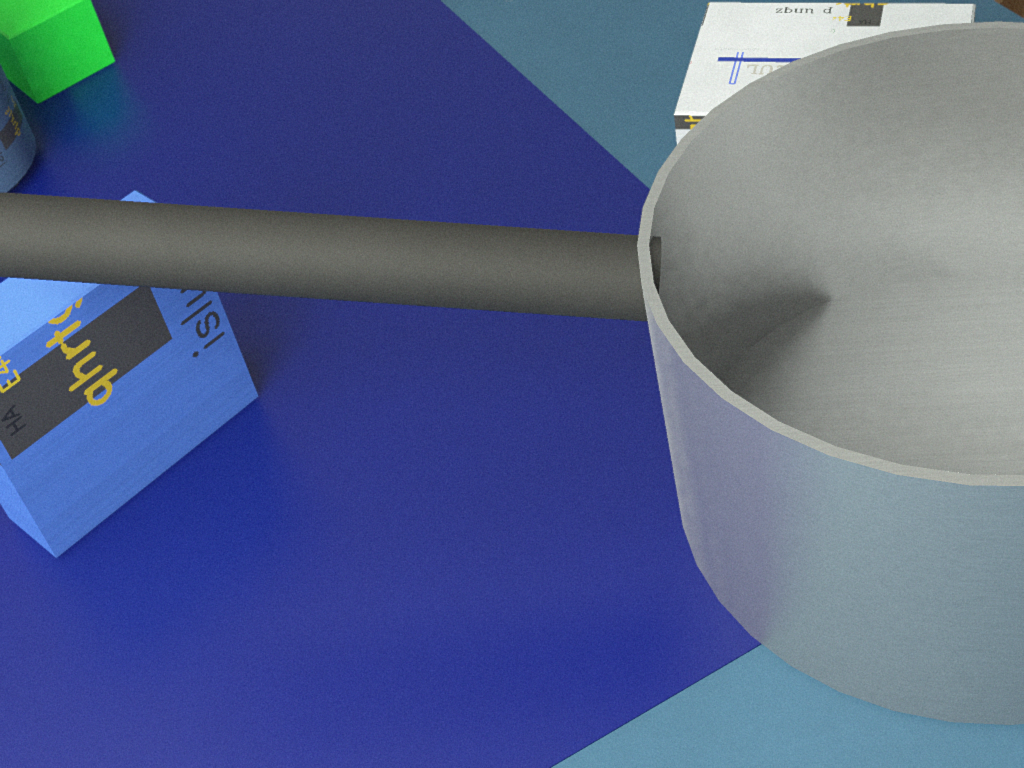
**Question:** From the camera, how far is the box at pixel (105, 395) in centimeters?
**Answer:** 46.5 centimeters

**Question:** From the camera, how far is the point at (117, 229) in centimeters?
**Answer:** 39.3 centimeters

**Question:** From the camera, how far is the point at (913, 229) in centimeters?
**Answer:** 48.4 centimeters

